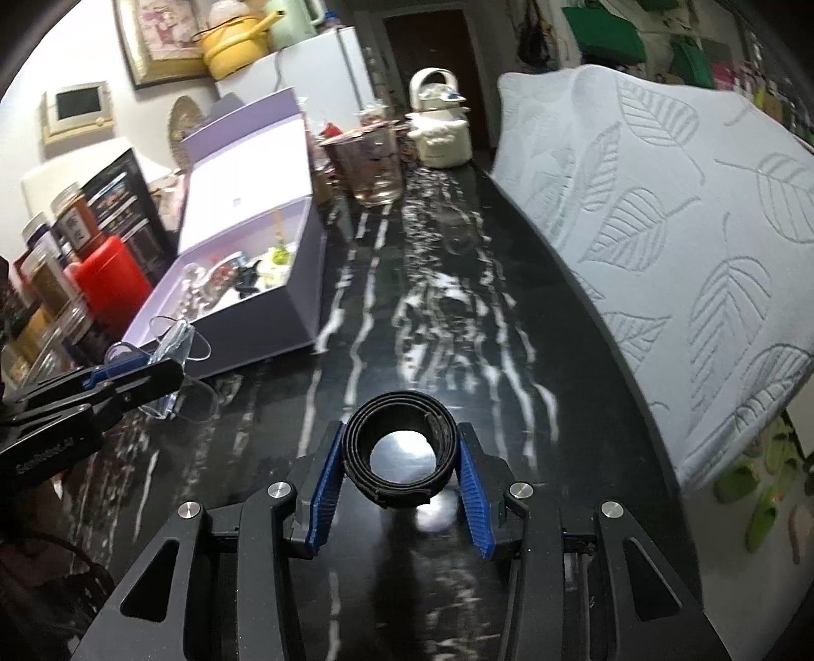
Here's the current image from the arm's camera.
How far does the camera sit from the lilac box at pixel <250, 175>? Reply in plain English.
About 38.1 cm from the camera.

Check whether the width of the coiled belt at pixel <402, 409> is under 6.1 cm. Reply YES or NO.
YES

